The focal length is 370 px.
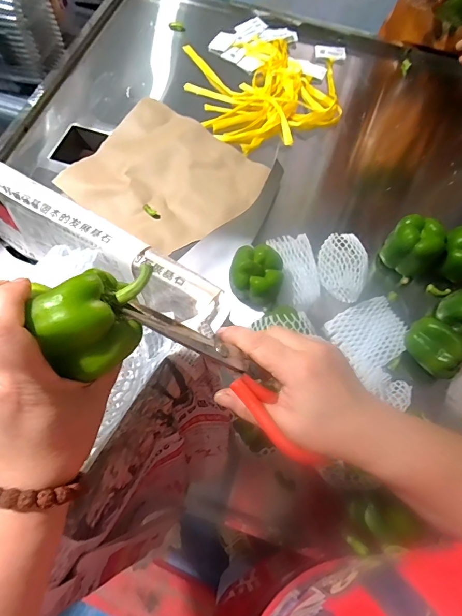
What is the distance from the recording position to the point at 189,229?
2.263ft

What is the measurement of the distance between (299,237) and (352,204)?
0.808 meters

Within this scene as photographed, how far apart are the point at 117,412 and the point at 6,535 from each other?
12.5cm

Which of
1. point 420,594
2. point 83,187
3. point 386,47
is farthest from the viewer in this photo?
point 386,47

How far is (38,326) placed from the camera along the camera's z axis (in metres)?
0.207

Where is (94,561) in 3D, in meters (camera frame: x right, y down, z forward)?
(-0.128, 0.239, 0.347)

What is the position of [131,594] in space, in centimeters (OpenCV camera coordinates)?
(-28.2, 81.1, 104.7)

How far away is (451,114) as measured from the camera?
2.981 ft

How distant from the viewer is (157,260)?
385 millimetres

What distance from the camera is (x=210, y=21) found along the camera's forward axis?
923 mm

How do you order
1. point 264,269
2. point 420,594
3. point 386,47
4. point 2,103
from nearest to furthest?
point 420,594
point 264,269
point 2,103
point 386,47

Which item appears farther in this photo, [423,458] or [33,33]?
[33,33]

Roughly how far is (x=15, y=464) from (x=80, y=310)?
0.096 m

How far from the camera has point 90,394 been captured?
0.243 meters

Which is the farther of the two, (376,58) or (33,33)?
(376,58)

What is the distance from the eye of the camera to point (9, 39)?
76.7 centimetres

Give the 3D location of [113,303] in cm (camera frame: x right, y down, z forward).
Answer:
(-7.5, -0.3, 23.6)

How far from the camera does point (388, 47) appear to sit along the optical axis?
98.5 cm

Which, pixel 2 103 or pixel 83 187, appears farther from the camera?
pixel 2 103

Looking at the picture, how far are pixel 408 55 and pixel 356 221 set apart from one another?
54.0cm

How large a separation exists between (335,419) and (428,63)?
1030 millimetres

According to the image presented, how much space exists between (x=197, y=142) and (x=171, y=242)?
9.56 inches

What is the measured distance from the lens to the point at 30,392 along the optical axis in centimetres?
20.4
